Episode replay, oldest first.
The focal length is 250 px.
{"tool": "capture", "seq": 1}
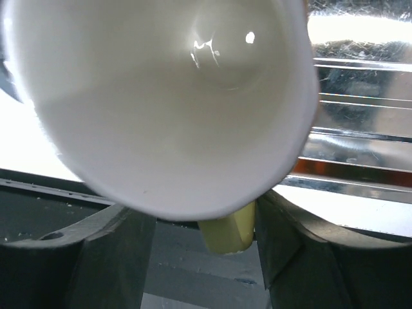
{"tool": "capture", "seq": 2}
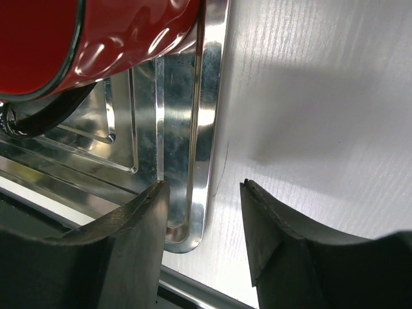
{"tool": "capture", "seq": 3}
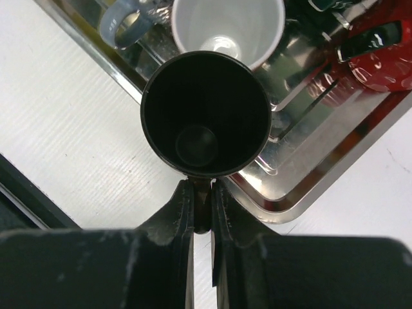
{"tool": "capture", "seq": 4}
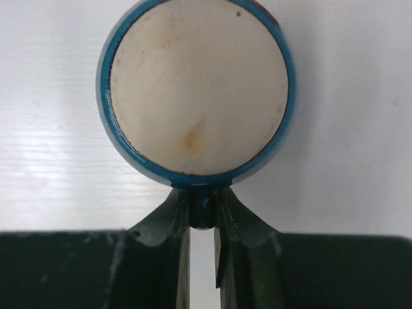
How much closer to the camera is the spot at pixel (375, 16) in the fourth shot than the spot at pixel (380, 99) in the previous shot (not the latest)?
0.096 metres.
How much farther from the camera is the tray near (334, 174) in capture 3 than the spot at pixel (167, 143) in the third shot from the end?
0.063 metres.
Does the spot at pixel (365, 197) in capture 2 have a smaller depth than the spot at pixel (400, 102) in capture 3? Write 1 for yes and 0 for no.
1
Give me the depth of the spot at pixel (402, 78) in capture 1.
0.145 metres.
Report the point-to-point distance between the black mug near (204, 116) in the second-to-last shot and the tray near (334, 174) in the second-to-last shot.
0.150 metres.
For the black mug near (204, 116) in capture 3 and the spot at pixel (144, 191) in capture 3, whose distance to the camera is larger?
The spot at pixel (144, 191) in capture 3.
